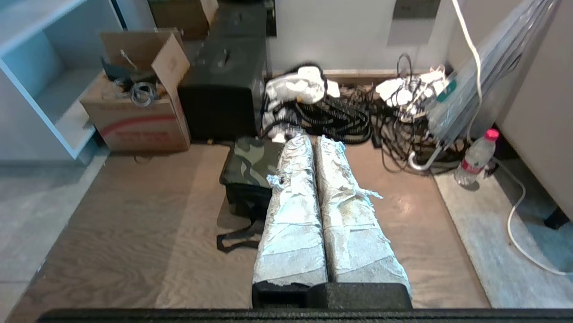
> Relative to the camera, is the spot at pixel (290, 21) farther off than the spot at pixel (220, 113)?
yes
> From where this photo was taken, how far away is the spot at pixel (40, 111) in metres? Number only.
0.789
> I want to know how far the spot at pixel (387, 14) is from the camera. (in metres) Number only.
1.154
> Tell me which of the spot at pixel (128, 169) and the spot at pixel (224, 229) sits nearer to the lens.
spot at pixel (224, 229)
> what depth is the spot at pixel (117, 277) at
(in metres) Number only.
0.773
> Can you measure the spot at pixel (117, 277) to the spot at pixel (387, 14) in metres? Number only.
1.305
> Distance from the spot at pixel (290, 21) to the spot at pixel (224, 229) in metres? Number only.
0.858
